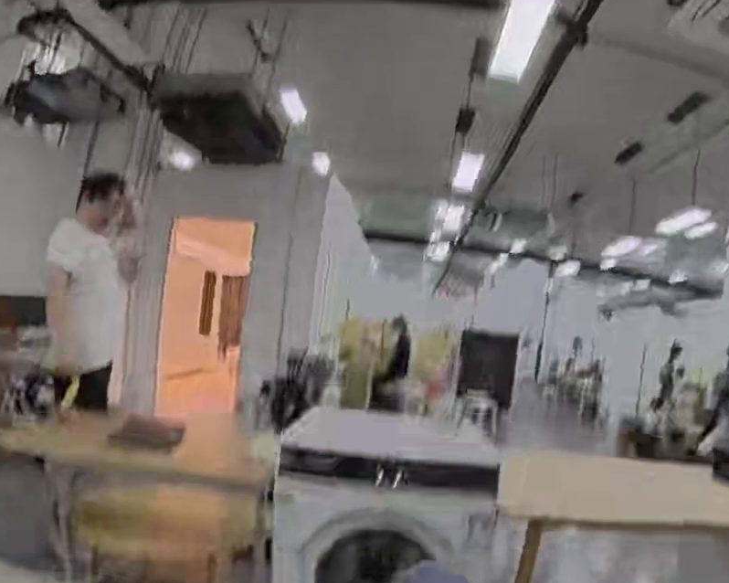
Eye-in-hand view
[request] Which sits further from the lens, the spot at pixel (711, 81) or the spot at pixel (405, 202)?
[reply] the spot at pixel (405, 202)
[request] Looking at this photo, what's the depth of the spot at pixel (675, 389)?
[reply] 5.48 metres
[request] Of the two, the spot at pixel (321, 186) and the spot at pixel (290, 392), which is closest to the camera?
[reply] the spot at pixel (290, 392)
